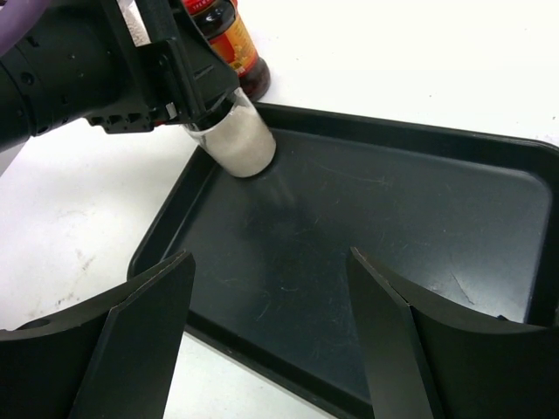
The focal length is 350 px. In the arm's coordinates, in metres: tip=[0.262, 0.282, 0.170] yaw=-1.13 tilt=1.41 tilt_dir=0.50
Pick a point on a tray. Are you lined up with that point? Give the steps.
Tray: at (452, 207)
Going straight down, the gripper lands at: (339, 325)
Error right in the image ≈ 0.103 m
Error up in the image ≈ 0.086 m
Image right, in the arm's axes = (cos(yaw), sin(yaw)) = (cos(-1.13), sin(-1.13)) = (0.427, -0.904)
Image up, in the arm's axes = (-sin(yaw), cos(yaw)) = (0.904, 0.427)
Move = error right × image right + error up × image up = 0.103 × (0.427, -0.904) + 0.086 × (0.904, 0.427) = (0.122, -0.056) m
Goal = tip + move = (0.262, 0.282) + (0.122, -0.056) = (0.384, 0.226) m
Length of the move = √(0.122² + (-0.056)²) = 0.134 m
Lined up (within 0.02 m)? 0.134 ≥ 0.02, so no
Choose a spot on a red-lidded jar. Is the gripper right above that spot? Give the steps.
Red-lidded jar: at (216, 17)
Going straight down, the gripper lands at: (339, 325)
Error right in the image ≈ -0.066 m
Error up in the image ≈ 0.262 m
Image right, in the arm's axes = (cos(yaw), sin(yaw)) = (cos(-1.13), sin(-1.13)) = (0.427, -0.904)
Image up, in the arm's axes = (-sin(yaw), cos(yaw)) = (0.904, 0.427)
Move = error right × image right + error up × image up = -0.066 × (0.427, -0.904) + 0.262 × (0.904, 0.427) = (0.209, 0.172) m
Goal = tip + move = (0.262, 0.282) + (0.209, 0.172) = (0.471, 0.454) m
Length of the move = √(0.209² + 0.172²) = 0.271 m
Lined up (within 0.02 m)? 0.271 ≥ 0.02, so no
